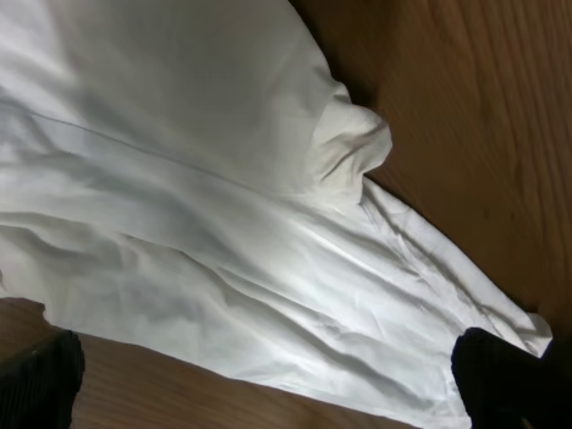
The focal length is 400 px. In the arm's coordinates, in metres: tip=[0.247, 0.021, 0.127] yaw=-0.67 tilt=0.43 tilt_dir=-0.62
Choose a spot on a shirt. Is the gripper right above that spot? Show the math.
Shirt: at (182, 172)
Going straight down, the gripper lands at: (157, 171)
Gap right in the image ≈ 0.013 m
Gap up in the image ≈ -0.002 m
Image right, in the arm's axes = (cos(yaw), sin(yaw)) = (cos(-0.67), sin(-0.67)) = (0.784, -0.621)
Image up, in the arm's axes = (-sin(yaw), cos(yaw)) = (0.621, 0.784)
Move = gap right × image right + gap up × image up = 0.013 × (0.784, -0.621) + (-0.002) × (0.621, 0.784) = (0.009, -0.010) m
Target = tip + move = (0.247, 0.021) + (0.009, -0.010) = (0.256, 0.011) m
Distance to move = √(0.009² + (-0.010)²) = 0.013 m
Lined up (within 0.02 m)? 0.013 < 0.02, so yes
